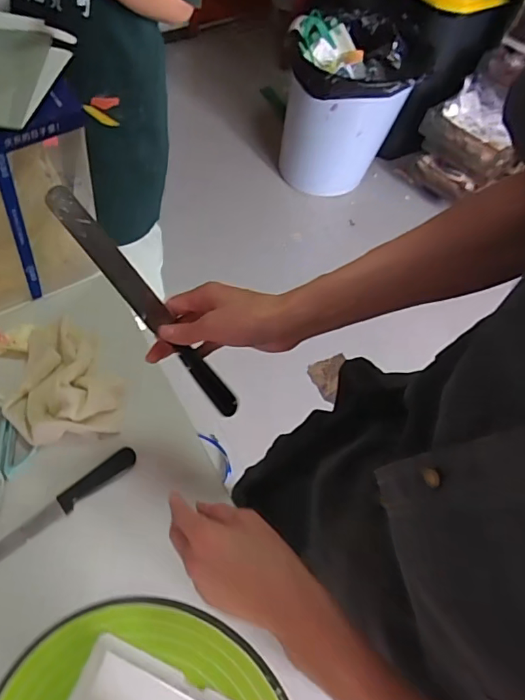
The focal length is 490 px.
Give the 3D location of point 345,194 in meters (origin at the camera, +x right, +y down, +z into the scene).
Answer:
(0.300, -0.666, 2.268)

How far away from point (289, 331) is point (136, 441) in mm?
324

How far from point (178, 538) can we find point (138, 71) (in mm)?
904

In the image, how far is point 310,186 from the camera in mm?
2206

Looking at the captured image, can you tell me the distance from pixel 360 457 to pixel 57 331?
1.545 ft

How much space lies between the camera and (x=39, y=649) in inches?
16.51

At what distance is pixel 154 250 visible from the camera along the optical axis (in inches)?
57.71

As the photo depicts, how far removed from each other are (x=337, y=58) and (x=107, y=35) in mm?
1338

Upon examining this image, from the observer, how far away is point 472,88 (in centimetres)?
208.9

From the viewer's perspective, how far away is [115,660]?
41.7 centimetres

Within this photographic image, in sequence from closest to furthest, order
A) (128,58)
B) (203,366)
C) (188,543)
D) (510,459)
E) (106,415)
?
(510,459) → (188,543) → (203,366) → (106,415) → (128,58)

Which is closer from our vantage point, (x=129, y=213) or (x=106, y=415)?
(x=106, y=415)

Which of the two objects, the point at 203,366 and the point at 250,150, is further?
the point at 250,150

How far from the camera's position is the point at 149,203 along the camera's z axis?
1231 millimetres

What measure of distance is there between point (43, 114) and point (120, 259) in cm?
25.8

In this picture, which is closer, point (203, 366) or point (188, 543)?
point (188, 543)

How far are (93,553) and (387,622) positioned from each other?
0.374 metres

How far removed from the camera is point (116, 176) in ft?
3.574

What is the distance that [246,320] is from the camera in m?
0.469

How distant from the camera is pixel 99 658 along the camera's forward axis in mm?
415

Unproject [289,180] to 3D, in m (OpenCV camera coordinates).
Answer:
(0.066, -0.719, 2.185)

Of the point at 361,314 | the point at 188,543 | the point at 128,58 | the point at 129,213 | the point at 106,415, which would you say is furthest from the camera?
the point at 129,213

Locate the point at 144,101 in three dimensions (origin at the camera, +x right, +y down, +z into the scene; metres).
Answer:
(-0.255, -0.504, 0.974)
